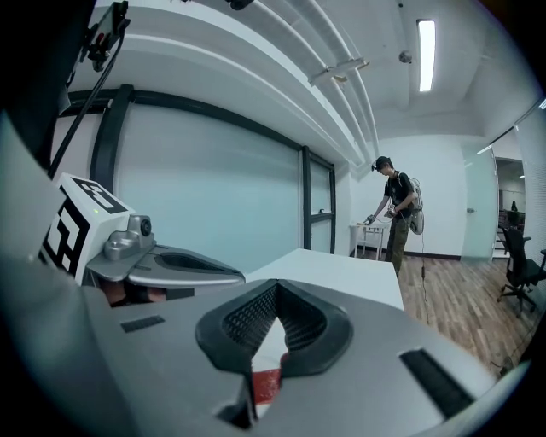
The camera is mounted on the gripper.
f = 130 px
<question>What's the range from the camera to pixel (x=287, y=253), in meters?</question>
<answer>approximately 1.410 meters</answer>
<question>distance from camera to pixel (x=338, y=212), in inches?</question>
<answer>approximately 82.8 inches</answer>
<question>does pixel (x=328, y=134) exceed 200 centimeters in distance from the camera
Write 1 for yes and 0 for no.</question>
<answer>0</answer>
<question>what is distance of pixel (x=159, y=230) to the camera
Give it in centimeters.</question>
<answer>approximately 59.1 centimeters</answer>
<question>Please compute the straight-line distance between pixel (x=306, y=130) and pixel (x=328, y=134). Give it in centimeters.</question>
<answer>approximately 51.4 centimeters</answer>
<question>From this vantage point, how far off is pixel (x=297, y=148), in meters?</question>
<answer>approximately 1.379 meters</answer>
